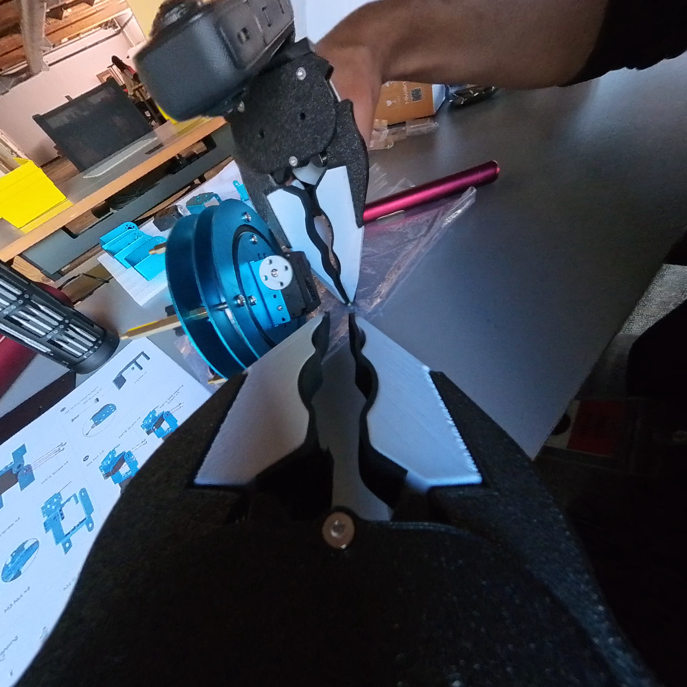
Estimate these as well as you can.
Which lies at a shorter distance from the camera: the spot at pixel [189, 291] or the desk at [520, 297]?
The spot at pixel [189, 291].

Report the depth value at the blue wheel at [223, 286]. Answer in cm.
Approx. 14.1 centimetres.

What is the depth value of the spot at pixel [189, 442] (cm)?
Approx. 7.2 centimetres.

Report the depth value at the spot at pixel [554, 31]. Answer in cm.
Approx. 21.2 centimetres.

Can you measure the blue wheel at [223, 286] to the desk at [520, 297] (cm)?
Approx. 19.4 centimetres.

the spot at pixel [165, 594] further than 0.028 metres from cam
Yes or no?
Yes.

